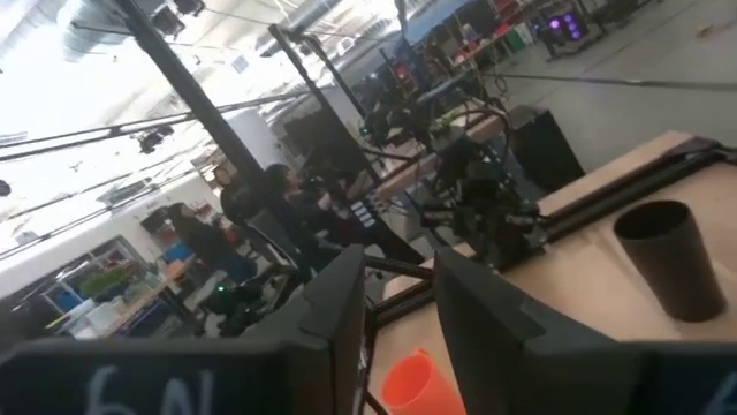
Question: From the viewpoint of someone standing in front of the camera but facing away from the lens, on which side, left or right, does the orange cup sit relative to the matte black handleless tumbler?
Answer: Left.

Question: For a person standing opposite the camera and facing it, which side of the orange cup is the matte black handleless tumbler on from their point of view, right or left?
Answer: Left.

